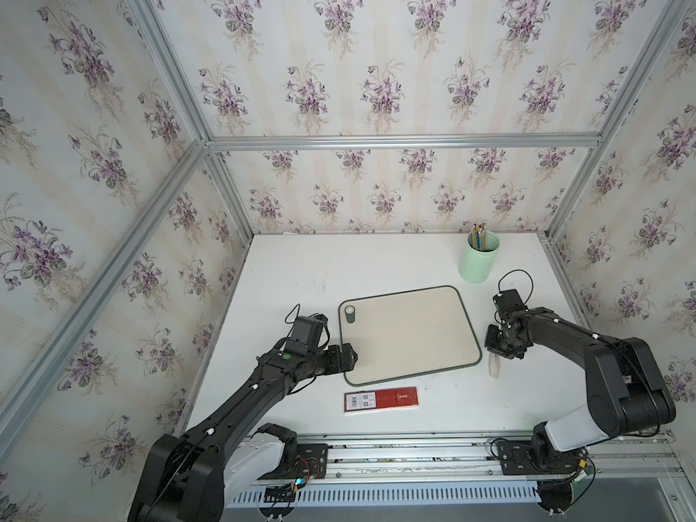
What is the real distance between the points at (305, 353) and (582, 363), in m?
0.509
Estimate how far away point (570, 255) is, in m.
1.189
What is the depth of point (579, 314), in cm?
103.3
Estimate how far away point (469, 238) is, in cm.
102.0
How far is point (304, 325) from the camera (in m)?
0.675
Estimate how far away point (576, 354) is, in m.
0.537
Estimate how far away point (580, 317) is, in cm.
102.4
